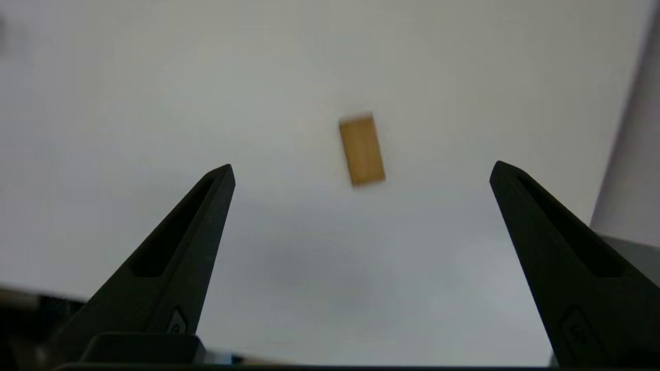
**What's the depth to the point at (606,89)?**
about 0.357 metres

**what's the real distance the point at (318,228) to the point at (390,216)**
about 0.072 metres

**distance the point at (606,89) and the point at (494,108)**
about 0.133 metres

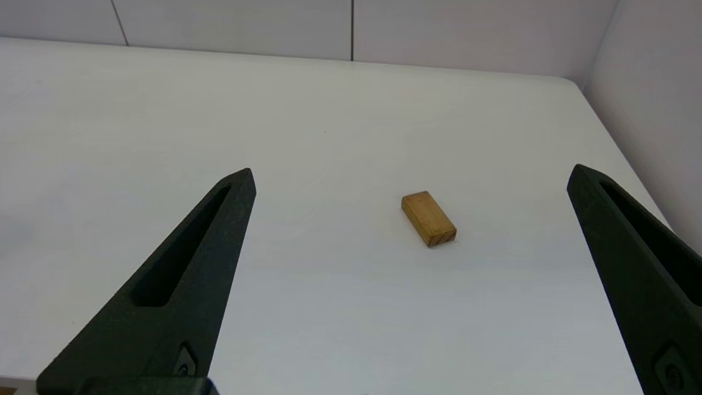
**What's the depth to the point at (101,192)?**
about 0.415 metres

**what's the real distance the point at (32,16) to the point at (450,144)**
about 0.670 metres

**distance the point at (107,2) and the point at (214,113)**
about 0.271 metres

